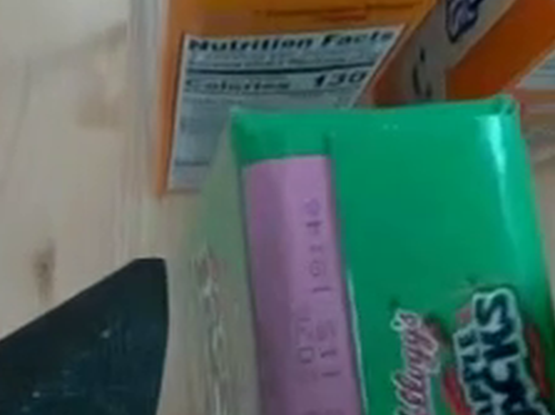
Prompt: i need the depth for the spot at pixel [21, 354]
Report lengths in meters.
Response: 0.078 m.

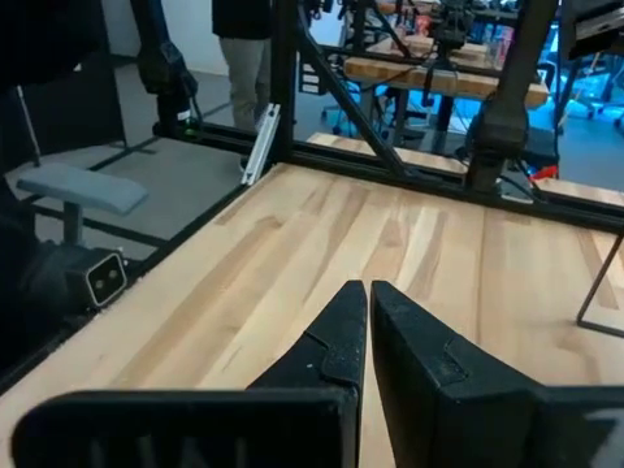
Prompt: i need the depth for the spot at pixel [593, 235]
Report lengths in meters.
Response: 0.632 m.

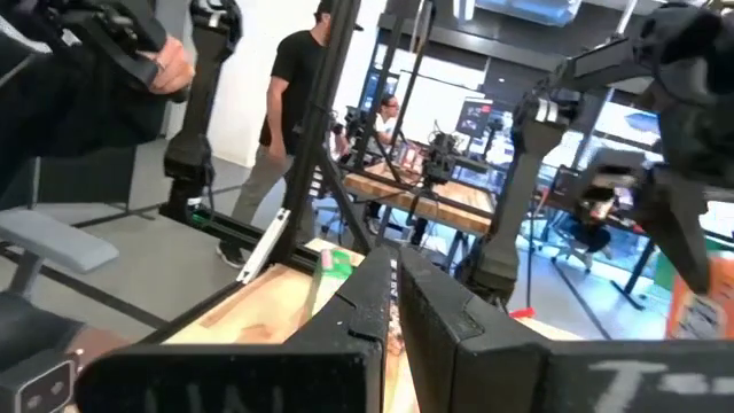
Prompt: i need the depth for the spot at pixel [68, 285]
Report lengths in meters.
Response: 1.789 m.

